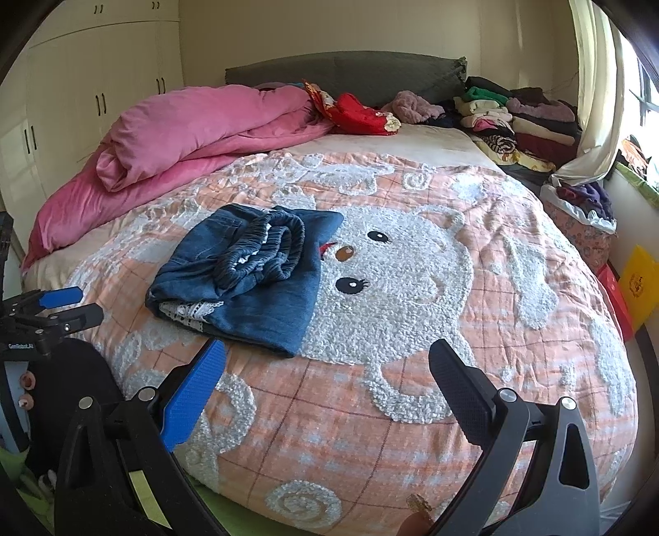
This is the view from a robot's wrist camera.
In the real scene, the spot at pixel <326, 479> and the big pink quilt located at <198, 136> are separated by 73.5 cm, point to point.
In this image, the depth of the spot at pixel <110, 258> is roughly 34.8 cm.
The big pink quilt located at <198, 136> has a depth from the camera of 54.1 cm.
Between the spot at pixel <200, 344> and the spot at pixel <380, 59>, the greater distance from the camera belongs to the spot at pixel <380, 59>.
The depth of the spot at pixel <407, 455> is 14.5 cm.
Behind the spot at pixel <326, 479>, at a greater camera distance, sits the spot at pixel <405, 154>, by 58.7 cm.
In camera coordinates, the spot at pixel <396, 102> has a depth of 137.3 cm.
